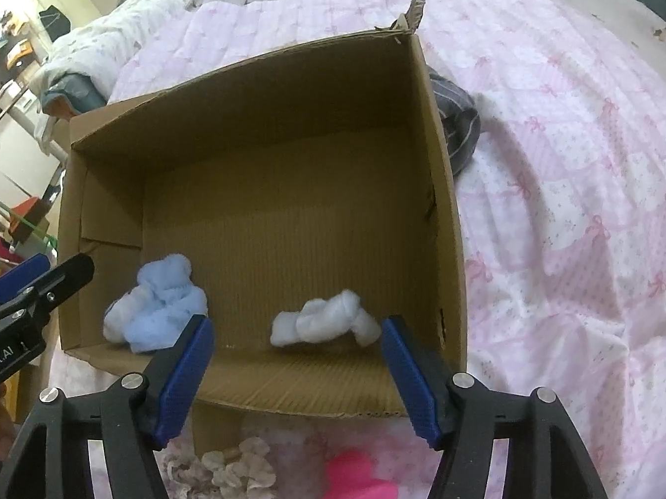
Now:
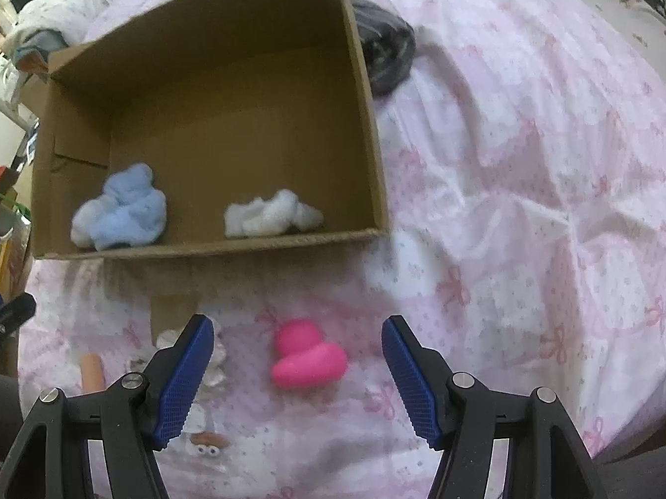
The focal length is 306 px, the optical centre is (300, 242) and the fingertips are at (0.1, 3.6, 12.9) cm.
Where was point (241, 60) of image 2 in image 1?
[292, 137]
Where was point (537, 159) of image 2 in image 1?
[602, 266]
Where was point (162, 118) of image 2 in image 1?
[201, 201]
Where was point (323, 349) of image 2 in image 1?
[374, 479]
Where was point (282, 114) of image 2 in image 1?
[340, 206]
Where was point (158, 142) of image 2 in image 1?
[197, 228]
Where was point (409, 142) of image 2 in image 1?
[475, 249]
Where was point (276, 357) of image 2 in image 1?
[325, 481]
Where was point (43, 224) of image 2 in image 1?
[72, 316]
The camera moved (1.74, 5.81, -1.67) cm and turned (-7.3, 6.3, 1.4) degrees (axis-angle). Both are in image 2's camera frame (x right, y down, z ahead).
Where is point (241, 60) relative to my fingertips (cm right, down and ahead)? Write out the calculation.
Same point in image 1: (292, 137)
Lens distortion: too large to triangulate
Depth ≈ 24.7 cm
Right of the camera ≈ -5.6 cm
Down from the camera ≈ -17.2 cm
Offset = (right, down, depth) − fingertips = (-5.6, -17.2, 24.7) − (0.1, 3.6, 12.9) = (-5.7, -20.8, 11.8) cm
Between the fingers? no
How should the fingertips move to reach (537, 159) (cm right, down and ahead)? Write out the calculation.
Same point in image 1: (602, 266)
Lens distortion: too large to triangulate
Depth ≈ 18.3 cm
Right of the camera ≈ 19.1 cm
Down from the camera ≈ -6.7 cm
Offset = (right, down, depth) − fingertips = (19.1, -6.7, 18.3) − (0.1, 3.6, 12.9) = (19.0, -10.3, 5.4) cm
Between the fingers? no
